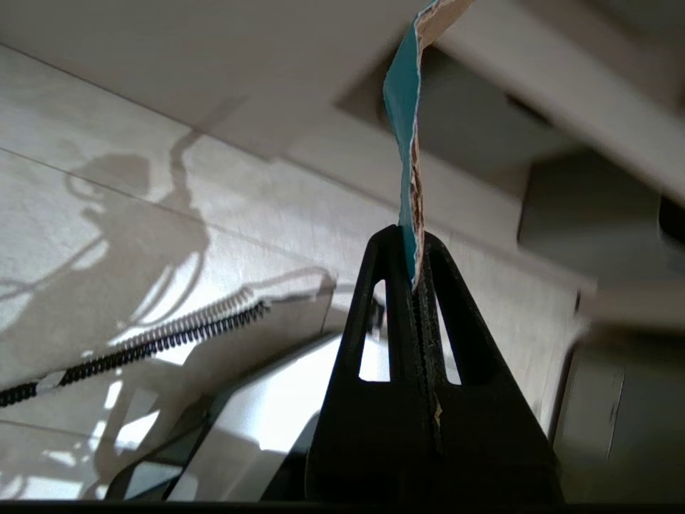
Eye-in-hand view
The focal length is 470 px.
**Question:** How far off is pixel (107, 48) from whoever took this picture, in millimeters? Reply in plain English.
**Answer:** 543 millimetres or so.

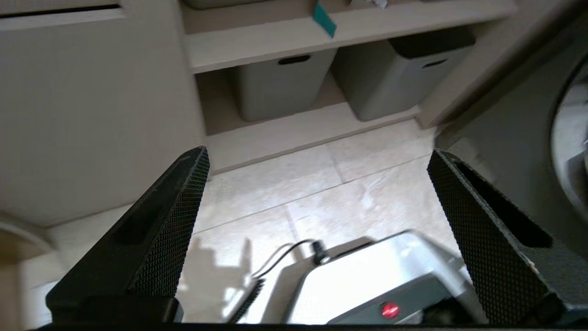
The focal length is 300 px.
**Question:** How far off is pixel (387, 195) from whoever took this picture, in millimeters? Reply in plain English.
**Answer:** 953 millimetres or so.

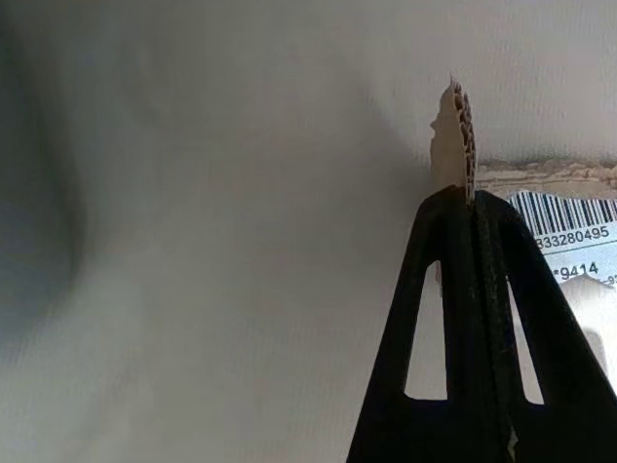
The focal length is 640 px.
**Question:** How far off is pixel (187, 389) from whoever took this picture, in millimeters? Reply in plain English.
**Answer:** 197 millimetres or so.

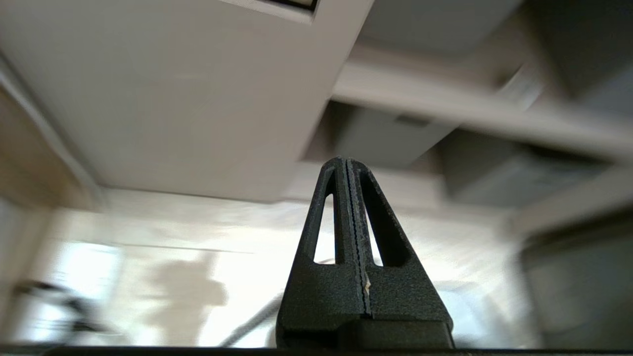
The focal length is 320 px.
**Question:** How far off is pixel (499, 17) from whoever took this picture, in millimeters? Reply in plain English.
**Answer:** 504 millimetres or so.

